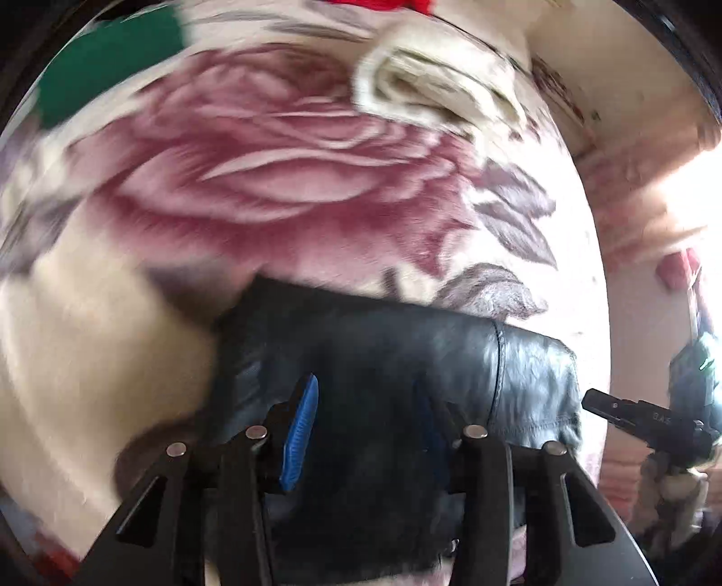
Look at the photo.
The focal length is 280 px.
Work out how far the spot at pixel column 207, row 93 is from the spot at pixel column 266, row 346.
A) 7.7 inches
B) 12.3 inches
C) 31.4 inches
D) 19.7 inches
B)
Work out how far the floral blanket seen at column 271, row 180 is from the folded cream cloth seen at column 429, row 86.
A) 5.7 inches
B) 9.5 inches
B)
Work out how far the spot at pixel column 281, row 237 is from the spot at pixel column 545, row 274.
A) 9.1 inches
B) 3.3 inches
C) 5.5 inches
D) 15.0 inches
D)
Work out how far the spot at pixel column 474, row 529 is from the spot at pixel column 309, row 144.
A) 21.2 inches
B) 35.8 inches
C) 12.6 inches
C)
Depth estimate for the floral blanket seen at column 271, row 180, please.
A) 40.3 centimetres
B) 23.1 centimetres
B)
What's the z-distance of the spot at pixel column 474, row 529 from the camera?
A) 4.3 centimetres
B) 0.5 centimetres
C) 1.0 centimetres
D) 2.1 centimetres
A)
